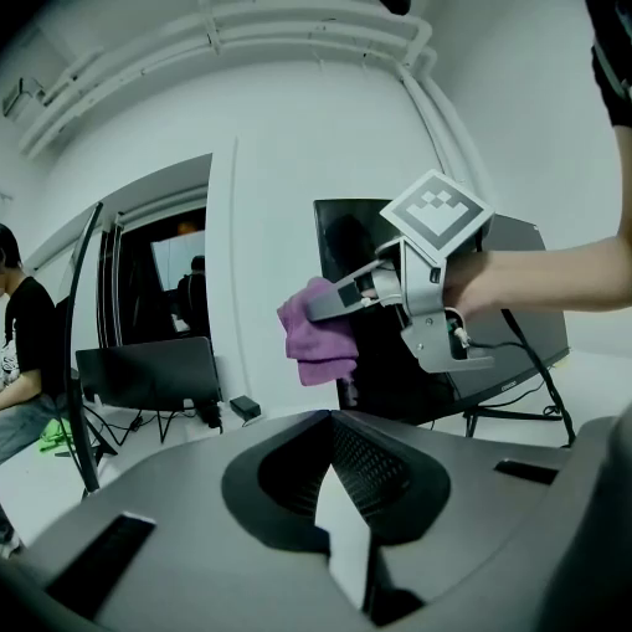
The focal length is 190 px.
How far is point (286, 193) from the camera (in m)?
0.648
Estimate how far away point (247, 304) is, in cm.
62.8
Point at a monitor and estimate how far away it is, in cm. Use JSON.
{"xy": [399, 374], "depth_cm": 25.0}
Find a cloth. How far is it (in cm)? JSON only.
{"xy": [318, 329], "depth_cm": 20.3}
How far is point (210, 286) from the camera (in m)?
0.588
